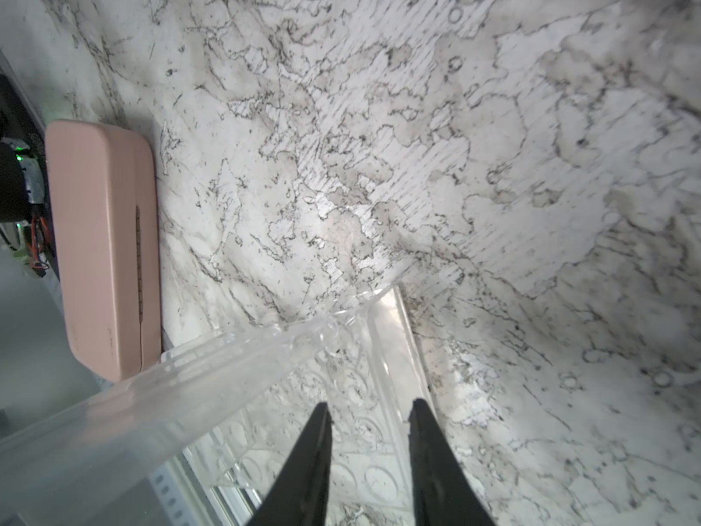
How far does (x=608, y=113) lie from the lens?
89 mm

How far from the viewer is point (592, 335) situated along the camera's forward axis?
0.337 feet

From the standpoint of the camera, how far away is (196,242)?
19.6 centimetres

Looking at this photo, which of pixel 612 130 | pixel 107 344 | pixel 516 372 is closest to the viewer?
pixel 612 130

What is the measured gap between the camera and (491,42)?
0.101 meters

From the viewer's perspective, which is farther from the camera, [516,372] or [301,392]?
[301,392]

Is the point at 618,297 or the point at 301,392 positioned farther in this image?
the point at 301,392

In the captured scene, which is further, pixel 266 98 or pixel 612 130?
pixel 266 98

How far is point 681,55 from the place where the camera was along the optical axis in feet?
0.261

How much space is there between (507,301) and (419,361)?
4.7cm

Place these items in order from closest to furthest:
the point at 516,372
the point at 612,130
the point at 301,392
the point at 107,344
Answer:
the point at 612,130 → the point at 516,372 → the point at 301,392 → the point at 107,344

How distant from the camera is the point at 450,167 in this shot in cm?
11.5

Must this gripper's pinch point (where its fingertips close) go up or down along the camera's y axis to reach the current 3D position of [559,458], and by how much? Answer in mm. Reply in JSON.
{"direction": "down", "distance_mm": 25}

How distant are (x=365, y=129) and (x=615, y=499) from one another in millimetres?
168

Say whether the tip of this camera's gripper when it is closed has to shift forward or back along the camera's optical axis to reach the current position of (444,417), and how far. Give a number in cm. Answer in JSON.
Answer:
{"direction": "forward", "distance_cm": 3.9}

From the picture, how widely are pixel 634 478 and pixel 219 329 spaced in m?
0.214

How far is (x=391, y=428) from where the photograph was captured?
0.150 m

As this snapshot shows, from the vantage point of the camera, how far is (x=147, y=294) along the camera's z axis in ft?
0.700

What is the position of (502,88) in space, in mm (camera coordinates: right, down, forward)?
(55, -59, 102)

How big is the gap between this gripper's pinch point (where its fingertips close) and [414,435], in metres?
0.018

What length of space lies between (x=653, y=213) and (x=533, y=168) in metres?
0.038

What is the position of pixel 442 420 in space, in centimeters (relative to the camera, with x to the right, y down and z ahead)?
(4.3, 6.8, 13.6)

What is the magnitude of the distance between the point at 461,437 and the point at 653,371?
75mm

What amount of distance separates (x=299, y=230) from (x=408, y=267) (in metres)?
0.061

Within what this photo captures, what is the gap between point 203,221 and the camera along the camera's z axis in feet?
0.620

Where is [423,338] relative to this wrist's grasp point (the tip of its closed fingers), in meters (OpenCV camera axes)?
(0.030, -0.015, 0.038)

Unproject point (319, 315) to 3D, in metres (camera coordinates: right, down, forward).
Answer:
(-0.016, 0.026, 0.159)
